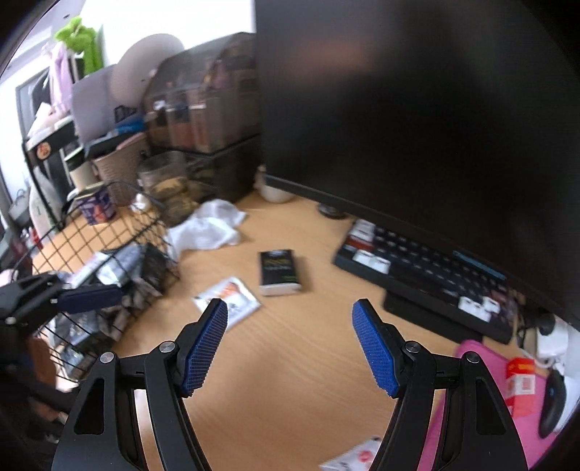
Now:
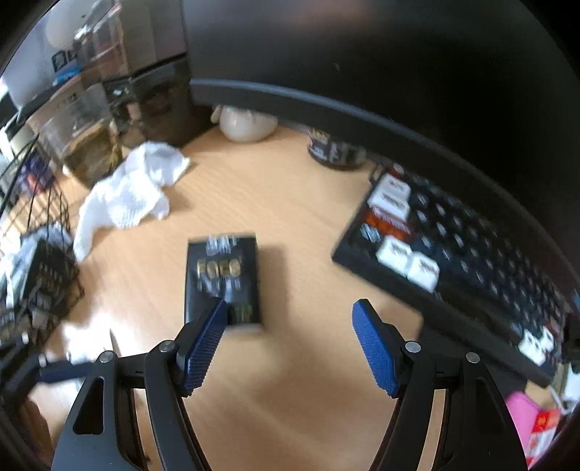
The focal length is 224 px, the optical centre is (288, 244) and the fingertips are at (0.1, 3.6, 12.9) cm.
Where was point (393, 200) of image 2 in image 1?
[362, 231]
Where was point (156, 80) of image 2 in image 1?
[224, 158]
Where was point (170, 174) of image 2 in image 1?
[233, 220]
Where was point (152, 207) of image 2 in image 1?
[228, 238]
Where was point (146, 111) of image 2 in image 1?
[217, 178]
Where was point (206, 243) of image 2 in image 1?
[269, 253]
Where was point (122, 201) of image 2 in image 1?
[207, 233]
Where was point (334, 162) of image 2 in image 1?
[331, 214]
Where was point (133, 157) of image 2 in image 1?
[206, 207]
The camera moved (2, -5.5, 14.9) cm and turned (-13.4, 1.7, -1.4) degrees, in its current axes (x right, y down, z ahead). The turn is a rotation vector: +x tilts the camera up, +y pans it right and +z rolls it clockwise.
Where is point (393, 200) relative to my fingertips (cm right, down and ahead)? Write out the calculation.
Same point in image 1: (362, 231)
Lens distortion: too large to triangulate
Depth by eye ≈ 15.7 cm
Right of the camera ≈ 8.1 cm
Down from the camera ≈ -3.4 cm
From the fingertips = (right, down, depth) - fingertips = (8.1, -3.4, 15.7) - (0.1, 3.6, 12.9) = (8.0, -7.0, 2.8) cm
Between the fingers? no
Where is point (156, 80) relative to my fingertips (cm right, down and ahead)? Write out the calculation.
Same point in image 1: (224, 158)
Lens distortion: too large to triangulate
Depth by eye ≈ 15.2 cm
Right of the camera ≈ -13.5 cm
Down from the camera ≈ -16.7 cm
From the fingertips = (right, down, depth) - fingertips = (-13.5, -16.7, 15.2) - (0.1, 3.6, 12.9) = (-13.6, -20.3, 2.3) cm
Between the fingers? no
